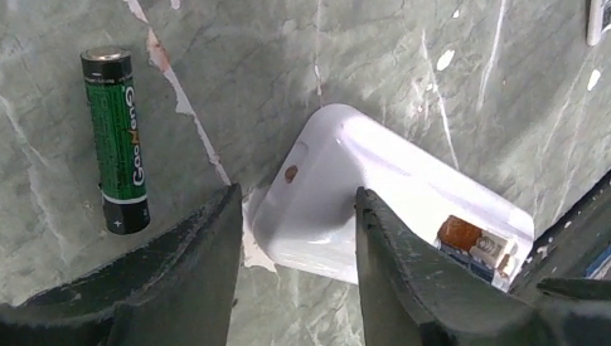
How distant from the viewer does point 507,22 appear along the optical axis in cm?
19.0

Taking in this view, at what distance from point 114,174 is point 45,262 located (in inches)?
1.17

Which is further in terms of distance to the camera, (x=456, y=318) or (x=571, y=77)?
(x=571, y=77)

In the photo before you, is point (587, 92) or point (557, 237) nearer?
point (587, 92)

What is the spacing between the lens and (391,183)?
0.164 metres

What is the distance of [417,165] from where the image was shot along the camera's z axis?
17.2 cm

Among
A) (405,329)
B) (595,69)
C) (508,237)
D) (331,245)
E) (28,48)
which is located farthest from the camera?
(595,69)

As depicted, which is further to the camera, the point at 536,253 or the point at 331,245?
the point at 536,253

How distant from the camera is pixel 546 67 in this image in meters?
0.217

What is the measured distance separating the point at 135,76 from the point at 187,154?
2.5 cm

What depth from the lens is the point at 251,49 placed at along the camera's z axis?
0.137 meters

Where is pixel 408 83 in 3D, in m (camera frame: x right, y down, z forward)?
(0.034, -0.029, 0.174)

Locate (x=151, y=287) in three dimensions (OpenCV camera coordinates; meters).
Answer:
(-0.023, 0.017, 0.082)

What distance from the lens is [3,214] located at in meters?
0.120

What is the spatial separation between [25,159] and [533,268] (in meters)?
0.252

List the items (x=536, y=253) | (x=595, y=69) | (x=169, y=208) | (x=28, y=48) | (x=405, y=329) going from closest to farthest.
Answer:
(x=405, y=329), (x=28, y=48), (x=169, y=208), (x=595, y=69), (x=536, y=253)

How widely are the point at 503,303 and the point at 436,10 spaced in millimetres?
118

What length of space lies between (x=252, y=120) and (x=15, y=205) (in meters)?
0.059

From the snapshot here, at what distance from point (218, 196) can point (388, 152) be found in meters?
0.055

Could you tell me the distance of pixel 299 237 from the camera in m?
0.159

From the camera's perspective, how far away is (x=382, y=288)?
0.082 m

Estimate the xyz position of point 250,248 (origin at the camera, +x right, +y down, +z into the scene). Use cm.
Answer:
(-1.7, 2.2, 16.6)

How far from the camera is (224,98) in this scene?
13.9 cm
